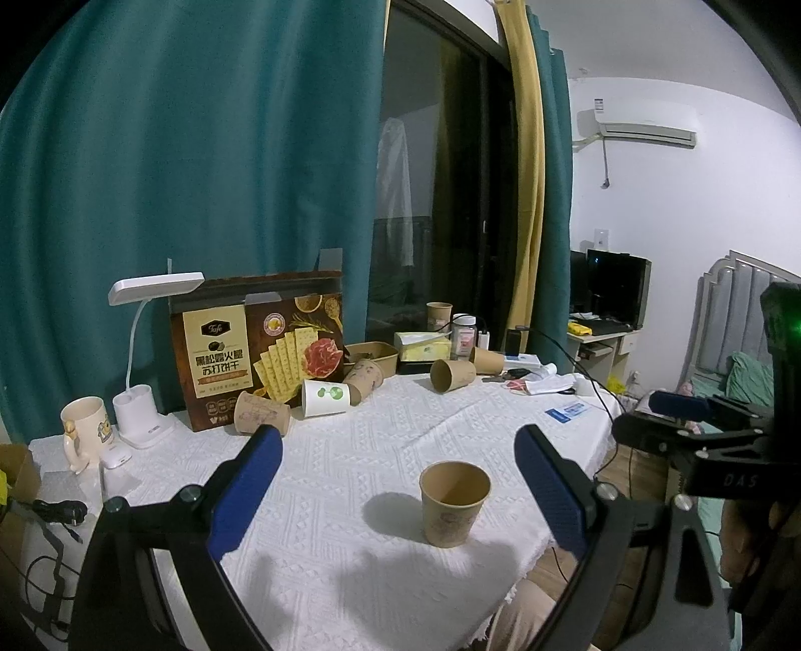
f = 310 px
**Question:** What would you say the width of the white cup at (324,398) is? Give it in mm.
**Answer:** 58 mm.

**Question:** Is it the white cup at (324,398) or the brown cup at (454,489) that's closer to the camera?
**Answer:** The brown cup.

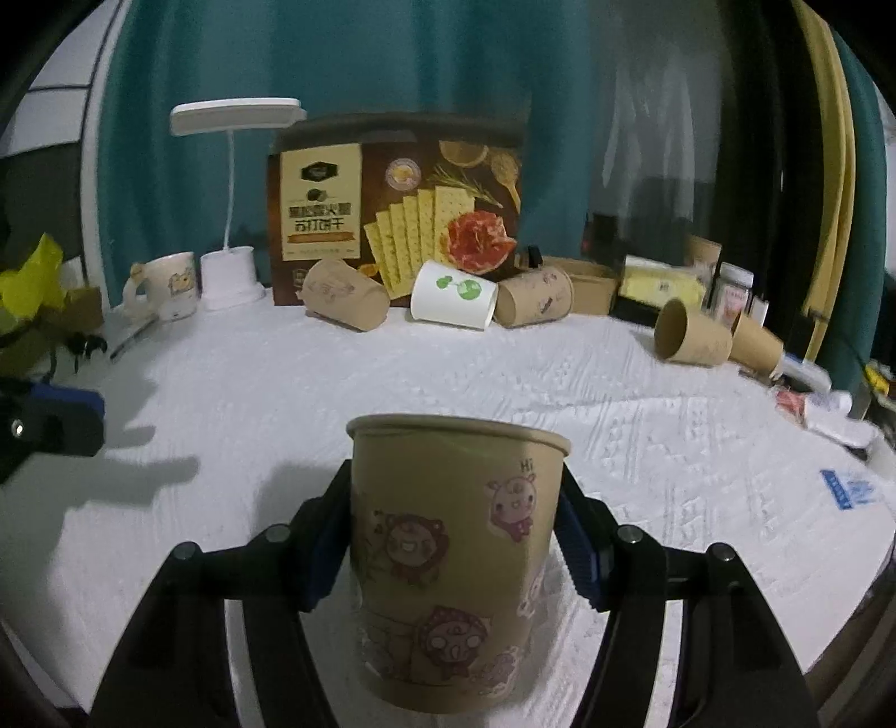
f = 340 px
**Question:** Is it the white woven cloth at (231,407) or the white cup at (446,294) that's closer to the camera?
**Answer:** The white woven cloth.

